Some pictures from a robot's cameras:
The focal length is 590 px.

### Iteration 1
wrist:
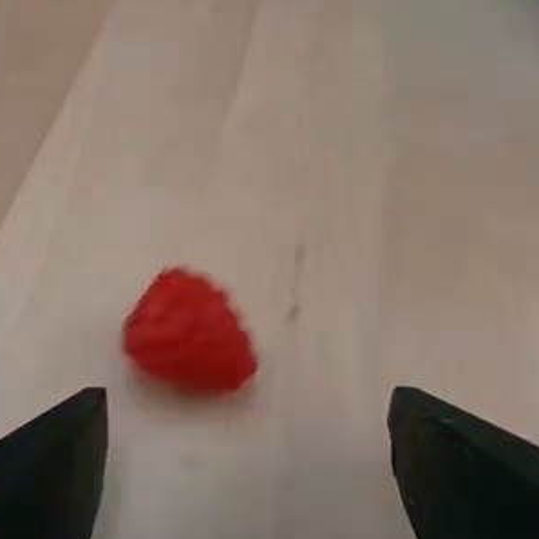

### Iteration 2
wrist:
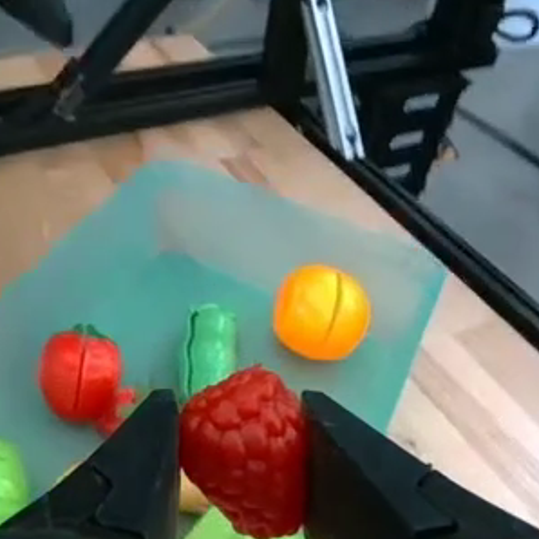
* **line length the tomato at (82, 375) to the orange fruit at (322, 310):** 132 mm
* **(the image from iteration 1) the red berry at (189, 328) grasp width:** 28 mm
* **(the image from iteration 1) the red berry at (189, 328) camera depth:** 116 mm
